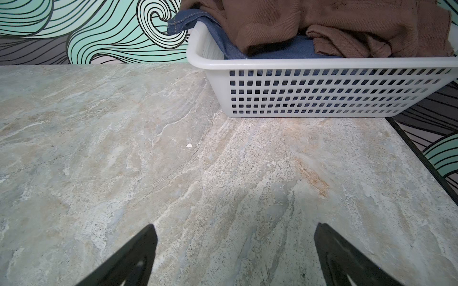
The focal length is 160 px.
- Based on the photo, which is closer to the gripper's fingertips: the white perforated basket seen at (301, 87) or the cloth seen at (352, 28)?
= white perforated basket
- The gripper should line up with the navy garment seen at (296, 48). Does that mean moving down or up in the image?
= up
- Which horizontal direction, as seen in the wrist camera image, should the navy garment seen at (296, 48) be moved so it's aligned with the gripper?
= left
